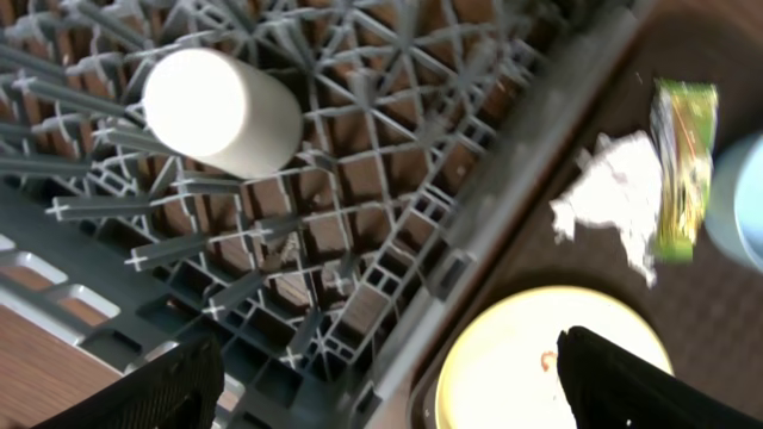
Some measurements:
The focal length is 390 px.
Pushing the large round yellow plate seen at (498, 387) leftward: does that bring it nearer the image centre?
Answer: yes
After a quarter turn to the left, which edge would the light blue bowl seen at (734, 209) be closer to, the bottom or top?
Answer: top
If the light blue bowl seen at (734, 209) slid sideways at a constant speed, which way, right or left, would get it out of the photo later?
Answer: left
